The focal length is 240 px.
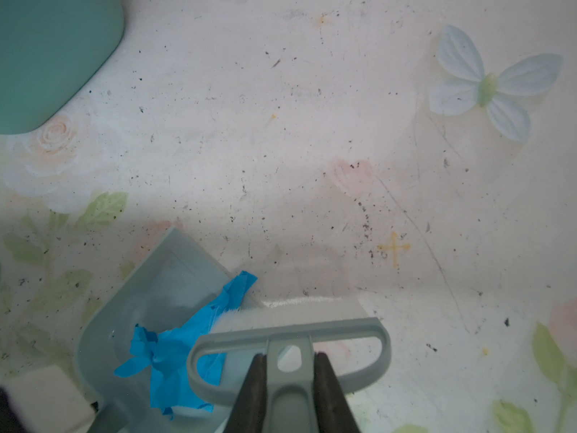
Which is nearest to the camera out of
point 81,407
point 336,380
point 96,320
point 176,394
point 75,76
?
point 336,380

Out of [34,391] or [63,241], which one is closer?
[34,391]

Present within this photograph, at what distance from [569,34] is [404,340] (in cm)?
28.7

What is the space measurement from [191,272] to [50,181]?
16.0 centimetres

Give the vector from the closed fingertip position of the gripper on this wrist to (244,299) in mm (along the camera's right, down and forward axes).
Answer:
(-35, 8, 101)

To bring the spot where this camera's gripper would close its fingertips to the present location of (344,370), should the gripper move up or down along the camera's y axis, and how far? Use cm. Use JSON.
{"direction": "down", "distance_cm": 5.5}

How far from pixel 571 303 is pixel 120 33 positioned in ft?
1.467

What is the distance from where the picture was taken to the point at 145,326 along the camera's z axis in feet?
0.646

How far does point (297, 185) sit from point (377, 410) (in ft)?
0.572

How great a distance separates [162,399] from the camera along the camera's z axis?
17.0 centimetres

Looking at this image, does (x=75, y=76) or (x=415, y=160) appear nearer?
(x=415, y=160)

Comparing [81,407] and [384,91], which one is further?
[384,91]

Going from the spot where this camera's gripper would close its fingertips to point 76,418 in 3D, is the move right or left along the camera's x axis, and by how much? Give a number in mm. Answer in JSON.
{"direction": "left", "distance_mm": 82}

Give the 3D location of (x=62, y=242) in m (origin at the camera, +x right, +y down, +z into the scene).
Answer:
(-0.201, 0.022, 0.217)

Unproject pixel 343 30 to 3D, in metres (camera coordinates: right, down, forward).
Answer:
(0.052, -0.163, 0.237)

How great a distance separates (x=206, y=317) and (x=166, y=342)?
1.30 inches

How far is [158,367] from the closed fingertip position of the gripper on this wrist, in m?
0.131

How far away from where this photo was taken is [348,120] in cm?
21.9

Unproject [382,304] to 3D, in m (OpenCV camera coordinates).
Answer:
(0.074, 0.065, 0.187)

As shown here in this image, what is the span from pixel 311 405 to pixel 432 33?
0.291 meters

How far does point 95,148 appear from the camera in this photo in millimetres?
232

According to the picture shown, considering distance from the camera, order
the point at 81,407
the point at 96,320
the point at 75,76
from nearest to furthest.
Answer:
the point at 81,407 < the point at 96,320 < the point at 75,76

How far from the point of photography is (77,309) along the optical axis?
0.671ft

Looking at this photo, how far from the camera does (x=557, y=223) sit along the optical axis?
189mm

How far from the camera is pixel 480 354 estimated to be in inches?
6.91

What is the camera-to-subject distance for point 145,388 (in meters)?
0.186

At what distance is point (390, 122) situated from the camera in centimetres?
21.6
